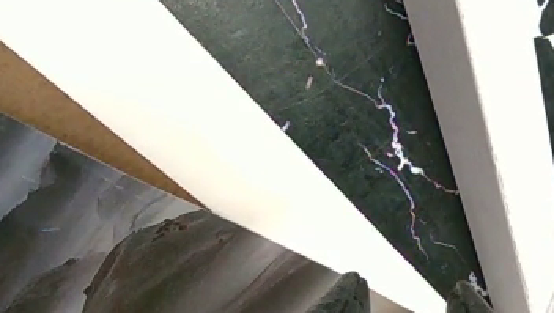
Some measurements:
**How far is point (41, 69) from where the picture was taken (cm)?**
13.9 centimetres

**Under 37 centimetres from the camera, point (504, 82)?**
yes

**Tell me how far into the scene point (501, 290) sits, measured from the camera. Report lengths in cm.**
20.9 centimetres

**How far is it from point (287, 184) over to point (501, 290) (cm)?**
8.6 centimetres

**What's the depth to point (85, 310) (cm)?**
16.4 centimetres

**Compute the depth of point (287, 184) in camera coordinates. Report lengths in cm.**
17.1 centimetres

